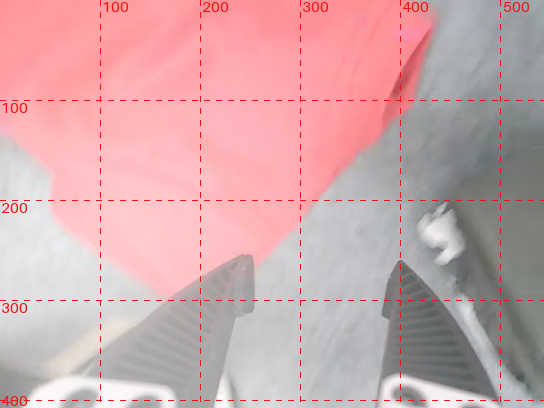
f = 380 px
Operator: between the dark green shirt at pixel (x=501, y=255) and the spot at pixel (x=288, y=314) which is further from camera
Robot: the spot at pixel (x=288, y=314)
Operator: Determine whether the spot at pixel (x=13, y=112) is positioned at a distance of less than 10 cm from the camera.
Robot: nope
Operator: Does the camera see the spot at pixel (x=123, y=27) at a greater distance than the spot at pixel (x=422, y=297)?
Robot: yep
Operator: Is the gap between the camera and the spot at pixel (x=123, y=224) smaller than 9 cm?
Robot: nope
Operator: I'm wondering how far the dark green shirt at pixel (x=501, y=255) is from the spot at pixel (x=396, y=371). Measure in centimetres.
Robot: 13.8 cm
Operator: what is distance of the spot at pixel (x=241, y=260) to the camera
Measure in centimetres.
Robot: 13.1 cm
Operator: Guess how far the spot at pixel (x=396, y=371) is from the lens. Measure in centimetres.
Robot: 8.0 cm
